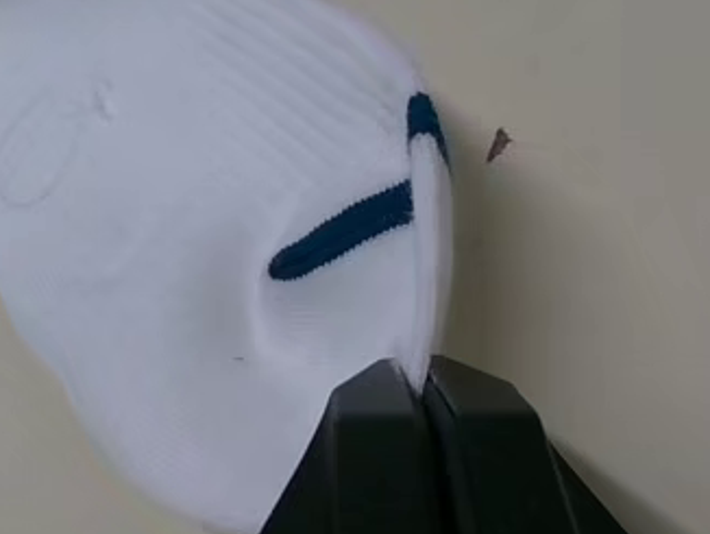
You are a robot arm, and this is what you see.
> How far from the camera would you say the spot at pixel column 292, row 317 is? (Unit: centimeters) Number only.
12.0
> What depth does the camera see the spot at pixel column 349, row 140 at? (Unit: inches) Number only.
5.2
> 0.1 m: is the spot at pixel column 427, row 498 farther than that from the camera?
nope
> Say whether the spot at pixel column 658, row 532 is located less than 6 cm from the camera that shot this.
nope
